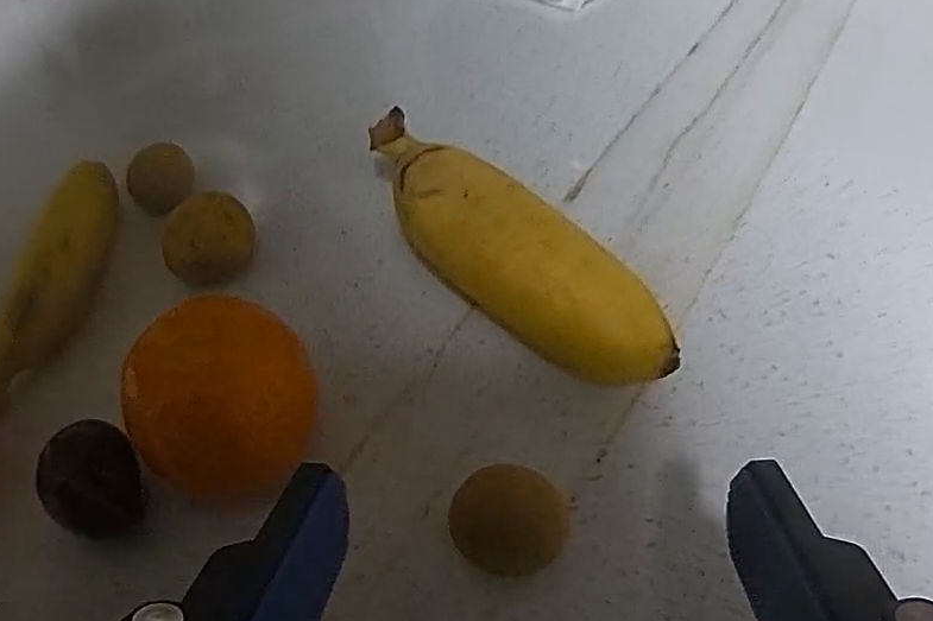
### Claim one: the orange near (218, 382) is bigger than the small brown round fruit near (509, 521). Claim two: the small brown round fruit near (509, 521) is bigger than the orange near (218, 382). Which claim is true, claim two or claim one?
claim one

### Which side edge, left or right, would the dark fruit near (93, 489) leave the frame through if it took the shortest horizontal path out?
left

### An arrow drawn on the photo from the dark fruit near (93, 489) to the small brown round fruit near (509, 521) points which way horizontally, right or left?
right

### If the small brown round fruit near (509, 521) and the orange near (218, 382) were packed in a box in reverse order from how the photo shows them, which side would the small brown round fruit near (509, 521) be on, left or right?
left

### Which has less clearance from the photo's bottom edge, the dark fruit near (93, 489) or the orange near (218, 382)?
the dark fruit

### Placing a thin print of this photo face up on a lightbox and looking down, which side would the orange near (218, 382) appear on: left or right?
left

